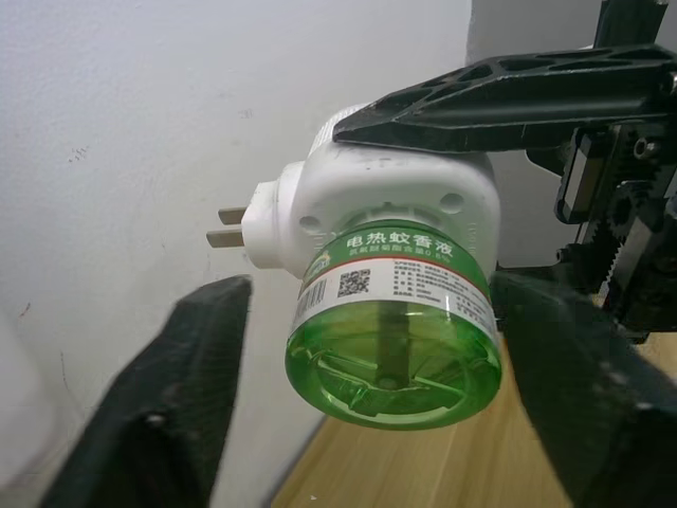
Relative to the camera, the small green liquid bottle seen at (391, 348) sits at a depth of 2.9 in.
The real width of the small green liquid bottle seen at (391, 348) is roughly 1.5 in.
